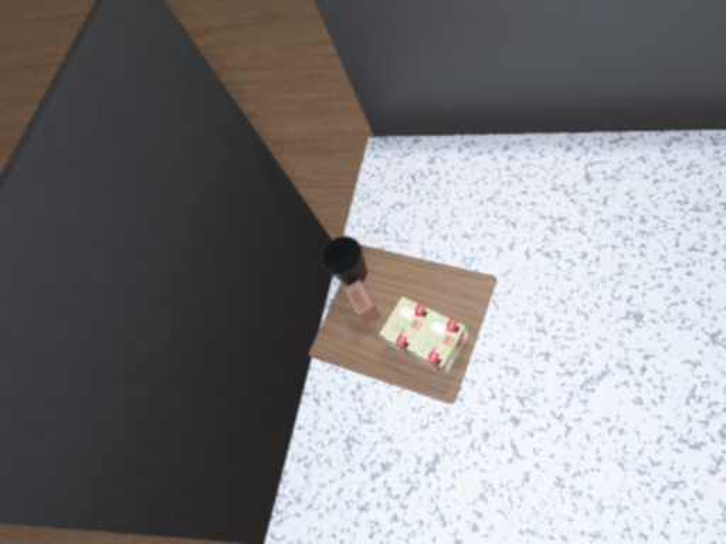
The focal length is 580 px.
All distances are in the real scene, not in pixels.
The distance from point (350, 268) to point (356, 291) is 8.7 centimetres.
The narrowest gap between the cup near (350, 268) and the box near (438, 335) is 10.3 centimetres.
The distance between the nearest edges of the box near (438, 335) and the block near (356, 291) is 3.9 centimetres.
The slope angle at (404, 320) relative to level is 0 deg.
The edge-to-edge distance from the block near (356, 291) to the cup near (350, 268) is 1.3 centimetres.
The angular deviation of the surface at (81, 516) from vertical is 0 deg.
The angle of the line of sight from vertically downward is 32 deg.
